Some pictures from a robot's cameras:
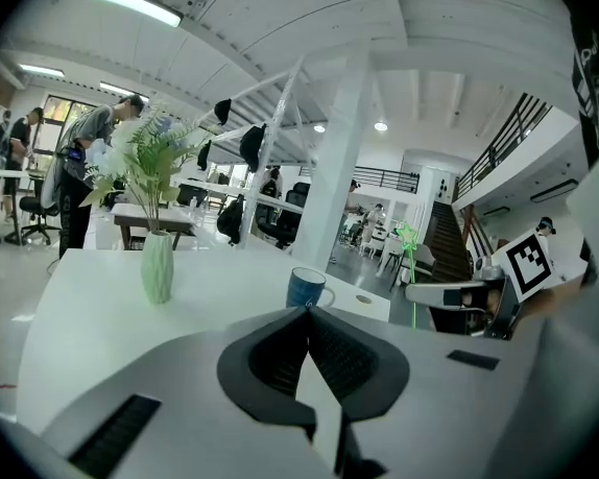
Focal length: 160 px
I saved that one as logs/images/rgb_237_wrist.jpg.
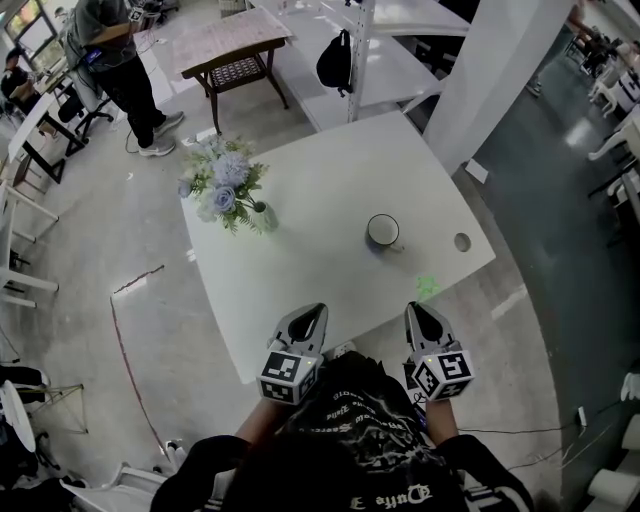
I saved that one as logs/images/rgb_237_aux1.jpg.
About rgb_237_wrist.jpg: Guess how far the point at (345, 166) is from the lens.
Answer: 45.2 inches.
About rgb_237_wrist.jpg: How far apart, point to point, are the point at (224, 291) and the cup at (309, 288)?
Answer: 8.8 inches.
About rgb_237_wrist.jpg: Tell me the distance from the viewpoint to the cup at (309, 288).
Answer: 13.2 inches.
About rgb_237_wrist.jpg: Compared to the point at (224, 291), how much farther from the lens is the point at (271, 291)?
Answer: 3.0 inches.
